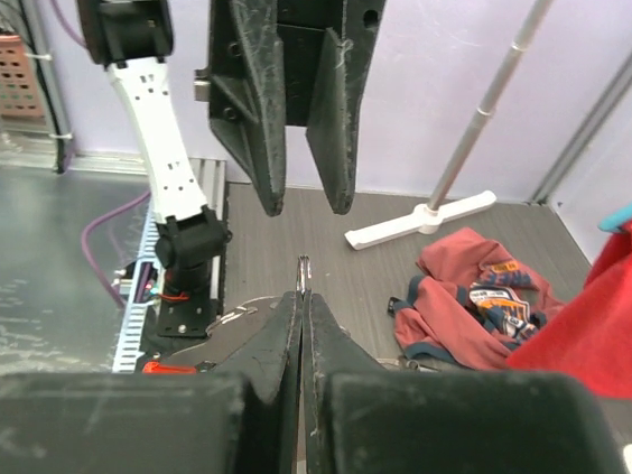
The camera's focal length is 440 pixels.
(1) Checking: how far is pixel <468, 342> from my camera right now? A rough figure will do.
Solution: Approximately 62cm.
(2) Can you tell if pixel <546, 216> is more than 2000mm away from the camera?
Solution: No.
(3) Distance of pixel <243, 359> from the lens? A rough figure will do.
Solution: Approximately 9cm.
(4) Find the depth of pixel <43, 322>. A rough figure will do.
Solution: Approximately 58cm.
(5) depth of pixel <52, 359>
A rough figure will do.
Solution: Approximately 55cm.
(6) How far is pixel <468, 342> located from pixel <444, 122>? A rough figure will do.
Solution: Approximately 45cm.
